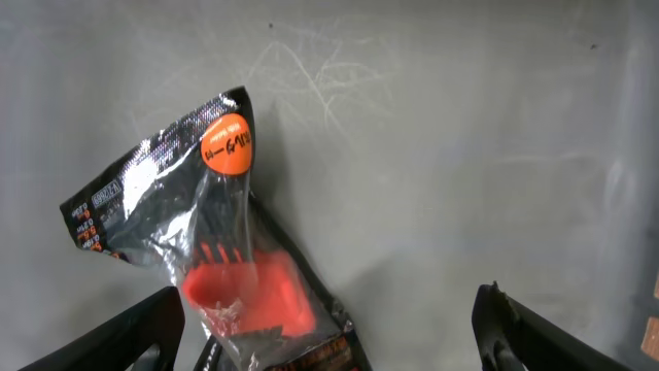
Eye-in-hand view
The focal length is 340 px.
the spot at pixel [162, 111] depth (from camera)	12.9 cm
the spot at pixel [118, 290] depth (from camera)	14.2 cm
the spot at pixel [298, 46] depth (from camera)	13.0 cm
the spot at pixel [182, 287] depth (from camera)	10.6 cm
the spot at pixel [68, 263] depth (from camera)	13.7 cm
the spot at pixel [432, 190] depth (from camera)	15.0 cm
